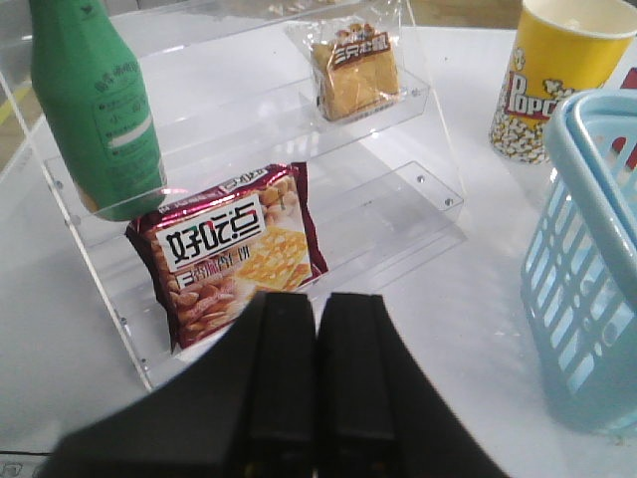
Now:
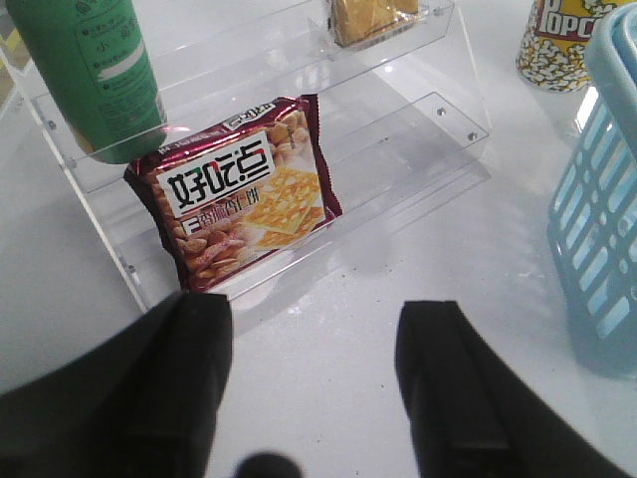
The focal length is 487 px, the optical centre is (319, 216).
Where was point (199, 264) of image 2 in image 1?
[190, 317]
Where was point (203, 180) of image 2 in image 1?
[199, 238]
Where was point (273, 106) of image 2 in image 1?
[265, 171]
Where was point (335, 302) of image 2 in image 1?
hidden
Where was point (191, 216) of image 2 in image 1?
[185, 271]
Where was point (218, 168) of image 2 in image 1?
[213, 227]
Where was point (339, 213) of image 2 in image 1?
[325, 270]
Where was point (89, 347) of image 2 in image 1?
[78, 399]
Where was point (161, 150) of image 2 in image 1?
[161, 210]
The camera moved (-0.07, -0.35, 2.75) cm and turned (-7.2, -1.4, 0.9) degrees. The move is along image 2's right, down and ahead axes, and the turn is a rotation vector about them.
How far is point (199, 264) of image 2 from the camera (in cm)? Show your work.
Match in image 1: (190, 317)
Lens distortion: small
With the camera's turn undone = (190, 317) rotated by (7.2, 1.4, -0.9) degrees = (206, 256)
Parallax in y = 256 - 264 = -8 px, too small to triangulate
Depth by eye ≈ 36.5 cm
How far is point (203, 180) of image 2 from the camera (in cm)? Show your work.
Match in image 1: (199, 238)
Lens distortion: small
With the camera's turn undone = (199, 238) rotated by (7.2, 1.4, -0.9) degrees = (211, 179)
Parallax in x = 211 - 203 = 8 px, too small to triangulate
Depth by eye ≈ 33.3 cm
